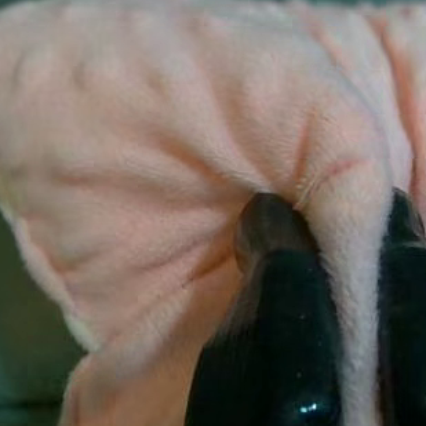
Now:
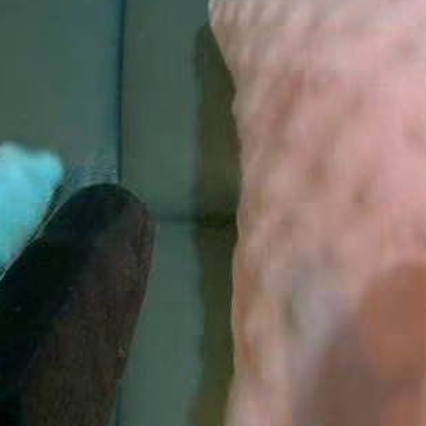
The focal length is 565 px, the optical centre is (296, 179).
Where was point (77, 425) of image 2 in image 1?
on the gripper
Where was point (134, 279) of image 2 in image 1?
on the gripper
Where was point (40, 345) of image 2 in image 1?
on the gripper
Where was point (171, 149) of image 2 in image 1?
out of view
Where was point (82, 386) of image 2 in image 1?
on the gripper
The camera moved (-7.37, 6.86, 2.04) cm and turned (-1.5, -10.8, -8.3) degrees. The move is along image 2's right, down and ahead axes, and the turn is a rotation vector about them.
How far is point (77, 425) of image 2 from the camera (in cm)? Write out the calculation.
Match in image 1: it moves with the camera, so can't triangulate
Depth by eye ≈ 7.1 cm
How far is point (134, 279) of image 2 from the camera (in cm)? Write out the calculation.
Match in image 1: it moves with the camera, so can't triangulate
Depth by eye ≈ 9.5 cm
